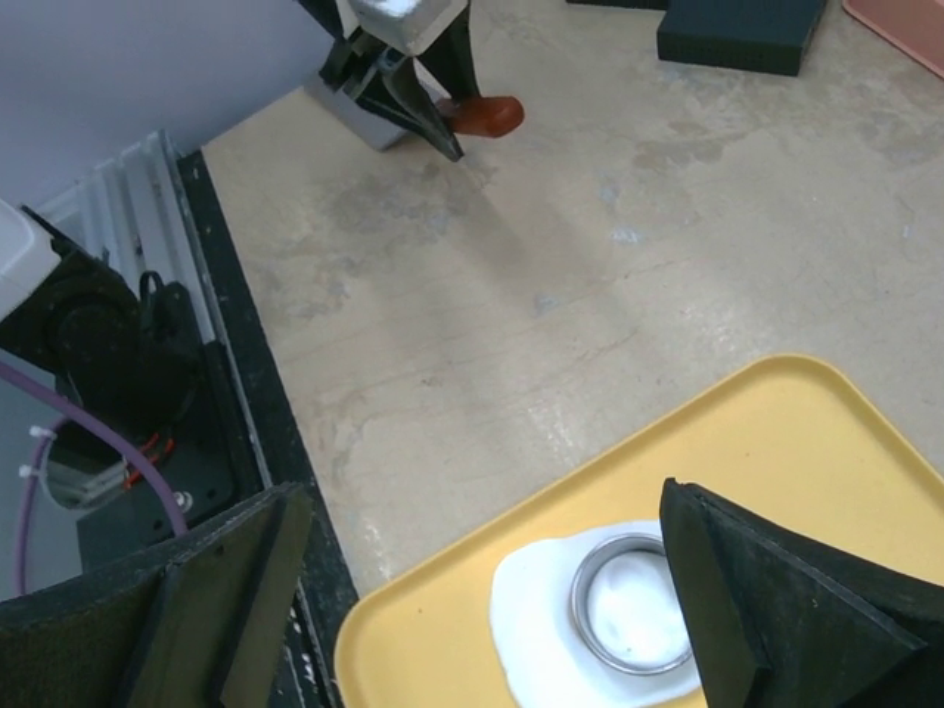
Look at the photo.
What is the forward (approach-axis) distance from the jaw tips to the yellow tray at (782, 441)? About 4.6 in.
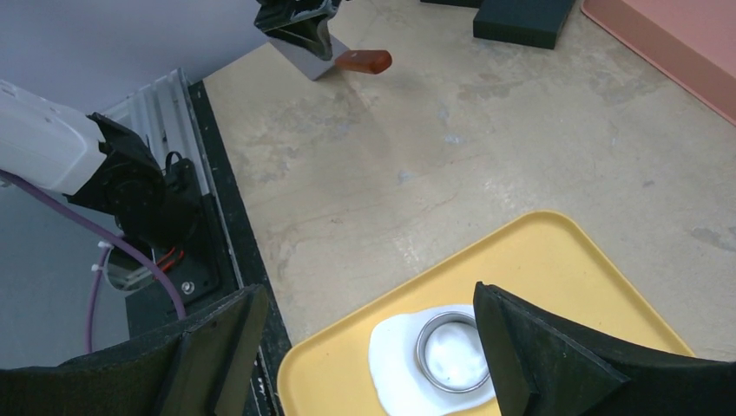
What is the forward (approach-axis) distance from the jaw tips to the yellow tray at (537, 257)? About 4.8 in.
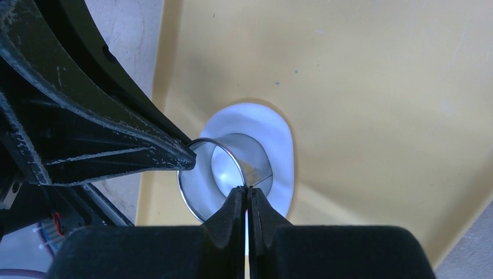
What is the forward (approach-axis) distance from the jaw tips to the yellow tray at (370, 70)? About 1.5 in.
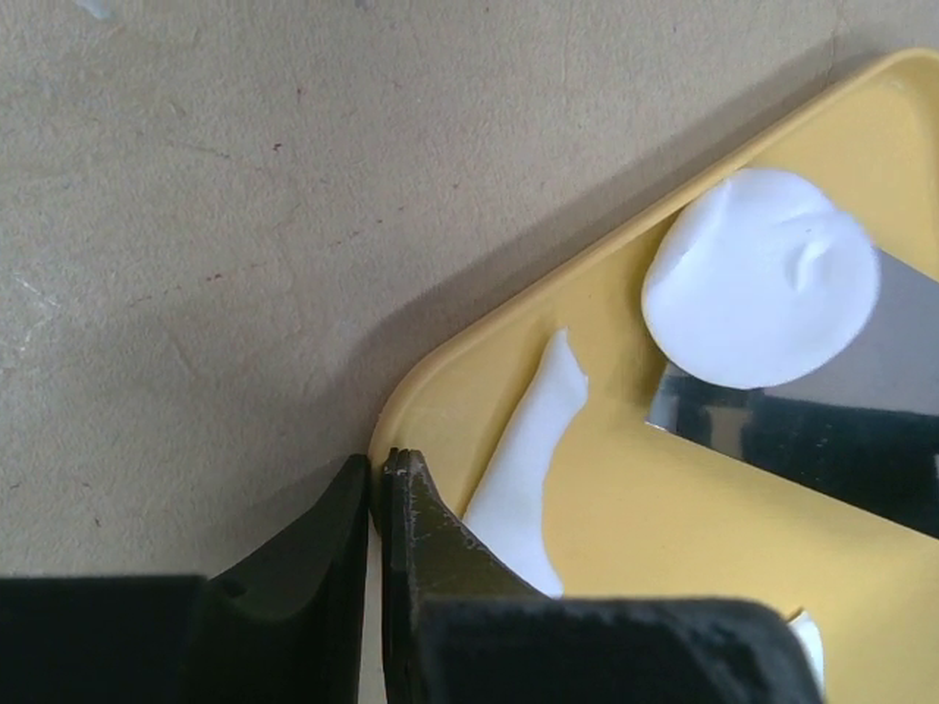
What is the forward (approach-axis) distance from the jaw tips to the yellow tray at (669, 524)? About 0.4 in.
